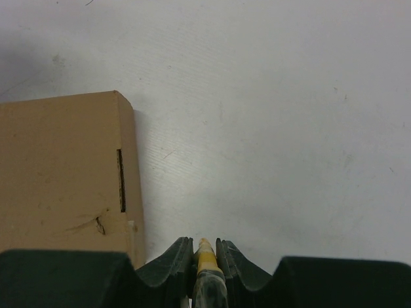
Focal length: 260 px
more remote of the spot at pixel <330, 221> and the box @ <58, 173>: The spot at pixel <330, 221>.
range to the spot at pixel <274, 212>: 29.5 cm.
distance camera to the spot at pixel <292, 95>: 30.5 cm.
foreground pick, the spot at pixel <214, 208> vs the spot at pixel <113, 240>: The spot at pixel <113, 240>.
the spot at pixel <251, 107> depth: 30.2 cm.
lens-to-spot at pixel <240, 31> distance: 30.8 cm.
